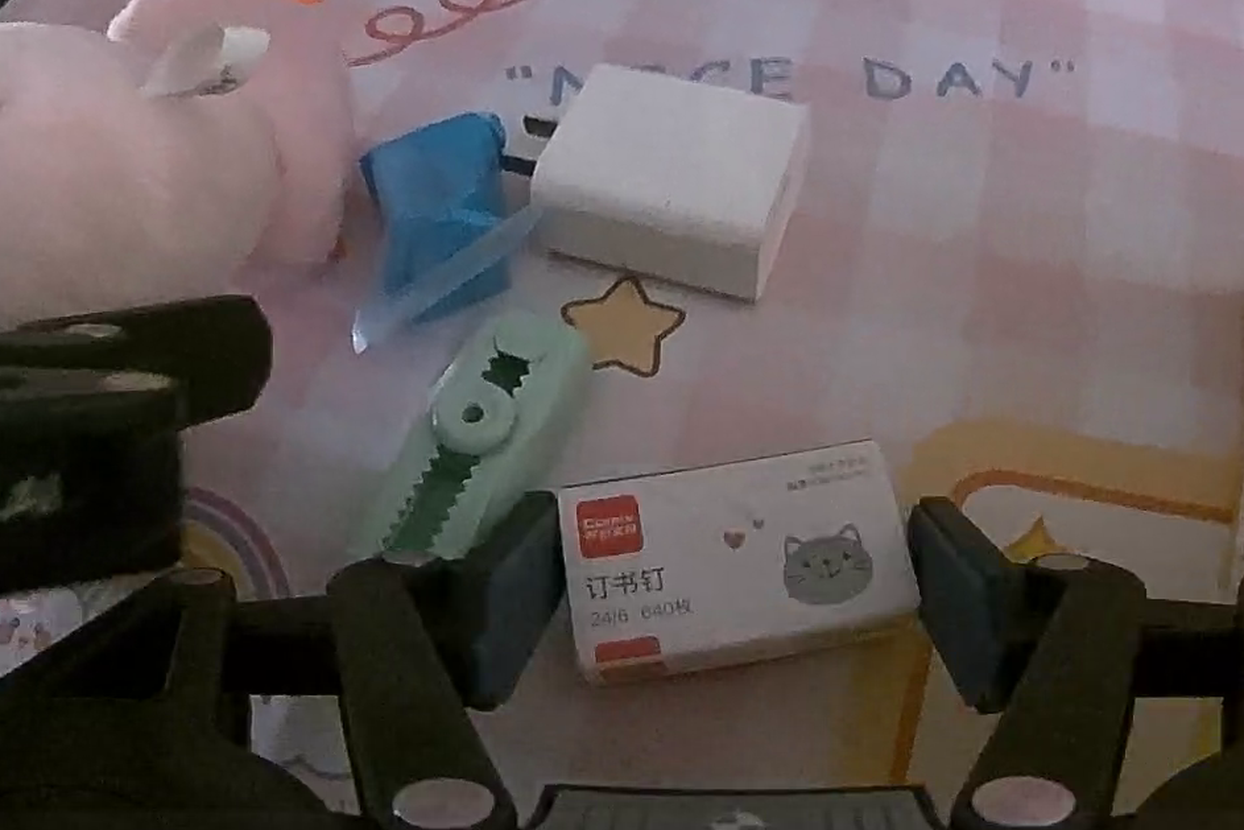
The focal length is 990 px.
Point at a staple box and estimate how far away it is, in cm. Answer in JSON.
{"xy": [739, 562], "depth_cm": 12.9}
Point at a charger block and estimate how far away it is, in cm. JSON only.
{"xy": [673, 180], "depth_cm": 20.1}
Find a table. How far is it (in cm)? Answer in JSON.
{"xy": [1032, 252], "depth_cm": 22.1}
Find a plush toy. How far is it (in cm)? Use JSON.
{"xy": [69, 186], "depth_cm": 12.0}
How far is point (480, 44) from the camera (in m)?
0.27
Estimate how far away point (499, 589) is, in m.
0.10
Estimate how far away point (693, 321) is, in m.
0.21
